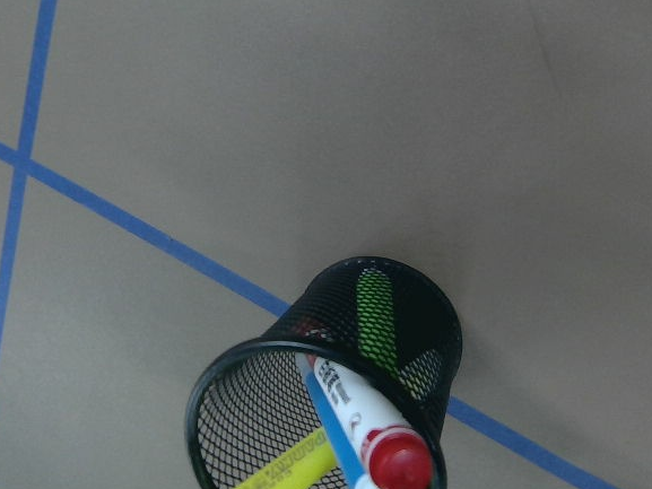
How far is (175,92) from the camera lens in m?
0.255

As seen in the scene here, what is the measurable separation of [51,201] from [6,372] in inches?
5.44

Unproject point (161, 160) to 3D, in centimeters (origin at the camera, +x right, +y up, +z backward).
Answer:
(-8.5, 4.3, -26.9)

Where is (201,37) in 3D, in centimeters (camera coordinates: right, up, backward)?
(-5.8, 9.7, -24.3)

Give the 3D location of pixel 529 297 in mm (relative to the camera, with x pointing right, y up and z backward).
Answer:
(89, -23, -226)

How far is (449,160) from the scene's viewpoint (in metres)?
0.222

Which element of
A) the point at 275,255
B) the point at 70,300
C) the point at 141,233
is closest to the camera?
the point at 275,255

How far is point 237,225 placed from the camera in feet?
0.869

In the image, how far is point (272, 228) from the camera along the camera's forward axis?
0.259 meters

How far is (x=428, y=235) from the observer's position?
9.20 inches

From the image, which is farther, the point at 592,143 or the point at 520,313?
the point at 520,313

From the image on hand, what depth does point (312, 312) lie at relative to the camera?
190 mm

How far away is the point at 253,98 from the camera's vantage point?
0.797 feet

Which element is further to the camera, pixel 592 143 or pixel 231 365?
pixel 592 143

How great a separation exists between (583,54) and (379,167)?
0.091m

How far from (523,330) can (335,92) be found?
0.135 meters

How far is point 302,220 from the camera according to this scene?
25.2 centimetres

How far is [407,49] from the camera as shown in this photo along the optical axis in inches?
8.47

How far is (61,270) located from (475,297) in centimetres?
23.9

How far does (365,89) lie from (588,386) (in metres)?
0.163

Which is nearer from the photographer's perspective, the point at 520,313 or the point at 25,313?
the point at 520,313

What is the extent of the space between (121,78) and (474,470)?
26.4 centimetres

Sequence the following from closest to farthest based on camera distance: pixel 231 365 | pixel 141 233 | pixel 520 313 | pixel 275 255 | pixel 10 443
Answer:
pixel 231 365
pixel 520 313
pixel 275 255
pixel 141 233
pixel 10 443
